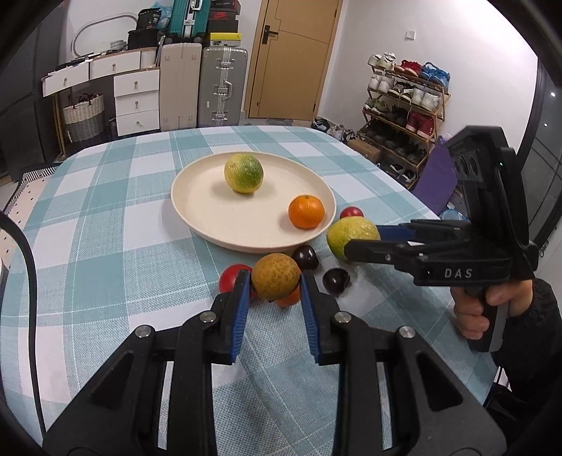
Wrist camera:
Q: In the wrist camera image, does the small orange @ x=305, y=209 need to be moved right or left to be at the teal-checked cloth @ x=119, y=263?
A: Left
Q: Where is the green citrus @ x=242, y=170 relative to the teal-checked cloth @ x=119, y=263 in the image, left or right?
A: Right
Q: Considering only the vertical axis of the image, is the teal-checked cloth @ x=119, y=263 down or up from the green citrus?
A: Down
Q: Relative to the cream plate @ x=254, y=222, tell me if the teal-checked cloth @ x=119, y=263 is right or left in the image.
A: Left
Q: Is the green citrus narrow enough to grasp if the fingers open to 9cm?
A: Yes
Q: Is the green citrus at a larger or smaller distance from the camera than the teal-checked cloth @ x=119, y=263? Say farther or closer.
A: Farther
